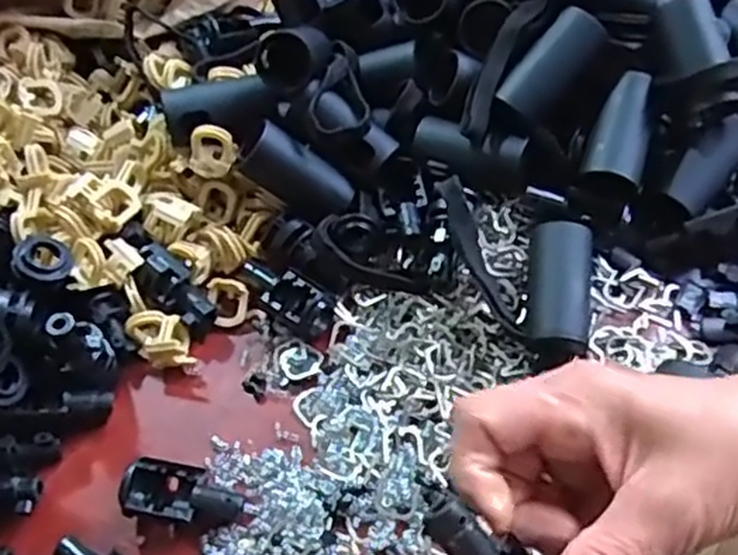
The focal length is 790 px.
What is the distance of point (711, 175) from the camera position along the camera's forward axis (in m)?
0.41

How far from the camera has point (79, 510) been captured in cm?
36.1

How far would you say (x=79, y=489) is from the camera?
1.203ft

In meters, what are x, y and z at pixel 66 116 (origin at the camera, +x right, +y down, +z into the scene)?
(-0.181, -0.096, 0.473)

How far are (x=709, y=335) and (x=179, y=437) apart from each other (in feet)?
0.88

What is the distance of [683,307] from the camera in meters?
0.41

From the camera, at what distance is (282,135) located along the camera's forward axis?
416 mm

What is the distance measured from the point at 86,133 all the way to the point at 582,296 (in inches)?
11.73

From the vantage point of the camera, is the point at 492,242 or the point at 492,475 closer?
the point at 492,475

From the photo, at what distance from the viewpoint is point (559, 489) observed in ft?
0.86

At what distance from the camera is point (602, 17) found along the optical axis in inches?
16.31

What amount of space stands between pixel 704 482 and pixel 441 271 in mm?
186

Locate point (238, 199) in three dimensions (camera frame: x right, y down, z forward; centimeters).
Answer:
(-7.2, -4.3, 43.6)

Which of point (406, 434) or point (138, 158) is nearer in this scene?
point (406, 434)

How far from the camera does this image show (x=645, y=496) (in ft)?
0.75

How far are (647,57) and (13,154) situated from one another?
1.130 feet

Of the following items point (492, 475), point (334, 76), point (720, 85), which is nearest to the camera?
point (492, 475)

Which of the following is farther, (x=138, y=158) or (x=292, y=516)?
(x=138, y=158)

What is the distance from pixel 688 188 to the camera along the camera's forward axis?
15.93 inches

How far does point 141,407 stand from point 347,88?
204mm

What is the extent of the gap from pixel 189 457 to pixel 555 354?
183 millimetres

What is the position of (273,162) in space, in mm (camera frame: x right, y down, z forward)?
(-50, -60, 416)

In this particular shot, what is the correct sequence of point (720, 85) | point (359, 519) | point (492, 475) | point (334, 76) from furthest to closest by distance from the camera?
point (334, 76)
point (720, 85)
point (359, 519)
point (492, 475)
